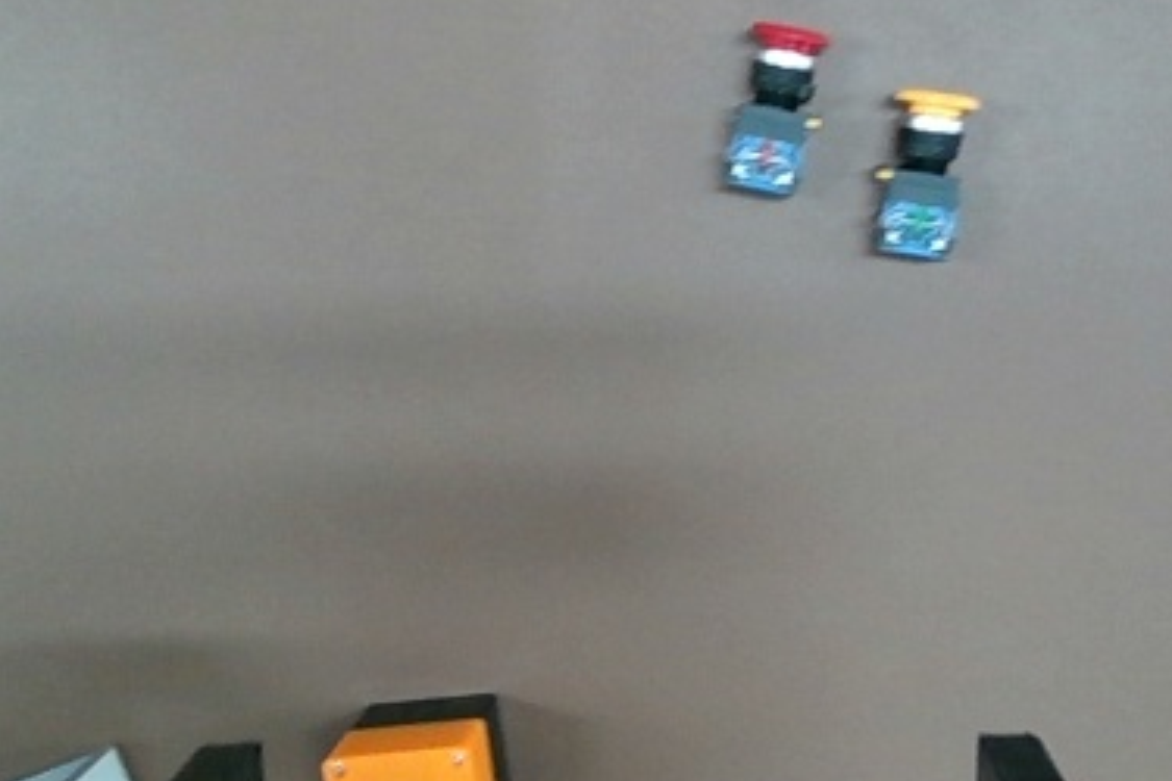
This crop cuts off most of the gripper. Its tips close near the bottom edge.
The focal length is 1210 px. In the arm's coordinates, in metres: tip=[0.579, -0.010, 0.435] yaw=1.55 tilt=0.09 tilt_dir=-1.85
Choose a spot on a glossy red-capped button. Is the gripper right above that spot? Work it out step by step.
Glossy red-capped button: at (779, 35)
Spot straight below the gripper: (751, 359)
Gap right in the picture ≈ 0.016 m
Gap up in the picture ≈ 0.153 m
Picture right, in the arm's axes = (cos(yaw), sin(yaw)) = (cos(1.55), sin(1.55)) = (0.021, 1.000)
Picture up, in the arm's axes = (-sin(yaw), cos(yaw)) = (-1.000, 0.021)
Move = gap right · picture right + gap up · picture up = 0.016 · (0.021, 1.000) + 0.153 · (-1.000, 0.021) = (-0.153, 0.019) m
New position = tip + move = (0.579, -0.010) + (-0.153, 0.019) = (0.426, 0.009) m
Length of the move = √((-0.153)² + 0.019²) = 0.154 m
Lined up (within 0.02 m)? 0.154 ≥ 0.02, so no
